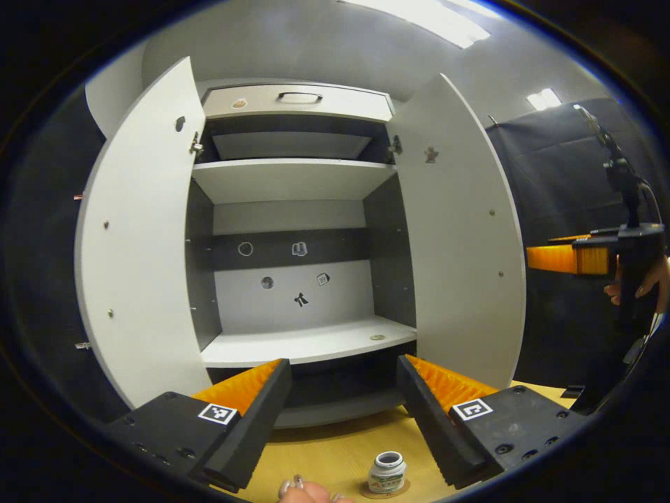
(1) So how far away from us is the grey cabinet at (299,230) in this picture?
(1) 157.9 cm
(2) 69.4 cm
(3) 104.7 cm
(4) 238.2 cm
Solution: (2)
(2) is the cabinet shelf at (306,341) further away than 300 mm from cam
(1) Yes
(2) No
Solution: (1)
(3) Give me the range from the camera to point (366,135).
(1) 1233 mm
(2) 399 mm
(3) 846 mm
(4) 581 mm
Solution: (4)
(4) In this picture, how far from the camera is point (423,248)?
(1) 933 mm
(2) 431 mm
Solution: (2)
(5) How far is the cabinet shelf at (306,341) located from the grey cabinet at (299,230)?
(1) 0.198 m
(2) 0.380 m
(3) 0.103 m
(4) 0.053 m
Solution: (2)
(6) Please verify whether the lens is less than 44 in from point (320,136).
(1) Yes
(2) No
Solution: (1)
